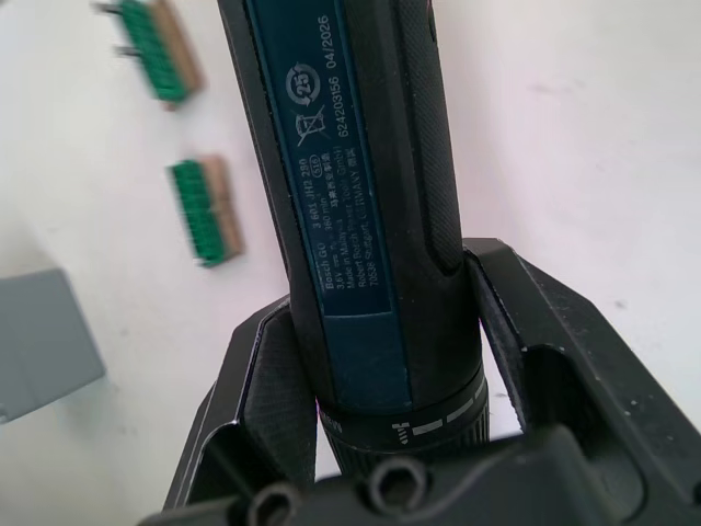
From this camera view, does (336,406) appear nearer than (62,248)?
Yes

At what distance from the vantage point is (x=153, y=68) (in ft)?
0.567

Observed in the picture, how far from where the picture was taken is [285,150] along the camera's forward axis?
6.6 centimetres

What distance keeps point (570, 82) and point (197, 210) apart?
0.141m

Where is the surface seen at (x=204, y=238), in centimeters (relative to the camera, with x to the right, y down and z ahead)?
(-6.0, -0.8, 18.0)

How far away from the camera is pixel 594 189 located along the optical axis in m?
0.134

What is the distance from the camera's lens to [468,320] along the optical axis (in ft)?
0.255

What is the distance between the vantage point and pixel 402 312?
71 millimetres

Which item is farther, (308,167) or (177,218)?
(177,218)

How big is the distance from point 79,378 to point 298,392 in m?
0.208

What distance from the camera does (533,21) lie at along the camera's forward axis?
0.133 m

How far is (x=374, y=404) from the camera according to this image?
0.253ft

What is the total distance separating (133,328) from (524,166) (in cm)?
19.6

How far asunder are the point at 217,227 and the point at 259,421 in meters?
0.129

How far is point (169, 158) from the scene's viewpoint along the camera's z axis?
19.3cm

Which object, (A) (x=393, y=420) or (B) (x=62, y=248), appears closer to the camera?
(A) (x=393, y=420)

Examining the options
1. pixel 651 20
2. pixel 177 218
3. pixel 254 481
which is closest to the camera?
pixel 254 481

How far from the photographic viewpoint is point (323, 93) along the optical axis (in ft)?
0.205

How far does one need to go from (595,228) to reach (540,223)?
0.053ft

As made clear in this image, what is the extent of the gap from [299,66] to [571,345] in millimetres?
54

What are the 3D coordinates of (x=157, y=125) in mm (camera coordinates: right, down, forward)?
(-85, -59, 193)

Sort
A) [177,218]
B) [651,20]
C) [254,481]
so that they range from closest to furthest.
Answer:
[254,481]
[651,20]
[177,218]

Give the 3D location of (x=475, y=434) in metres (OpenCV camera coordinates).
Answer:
(0.024, 0.034, 0.083)
